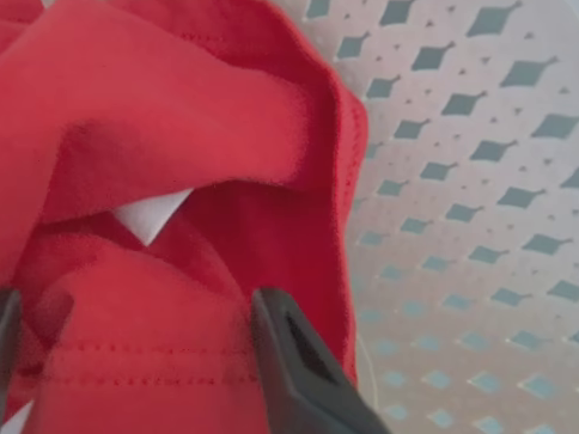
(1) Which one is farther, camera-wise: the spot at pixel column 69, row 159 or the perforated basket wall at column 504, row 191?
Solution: the perforated basket wall at column 504, row 191
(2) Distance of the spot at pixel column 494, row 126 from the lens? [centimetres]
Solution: 14.6 centimetres
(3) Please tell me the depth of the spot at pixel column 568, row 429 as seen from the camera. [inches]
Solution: 6.1 inches
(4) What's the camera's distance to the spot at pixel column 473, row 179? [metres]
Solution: 0.155 metres
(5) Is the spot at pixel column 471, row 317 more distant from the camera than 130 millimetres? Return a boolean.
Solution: true
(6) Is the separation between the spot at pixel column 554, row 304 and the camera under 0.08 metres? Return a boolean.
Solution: false
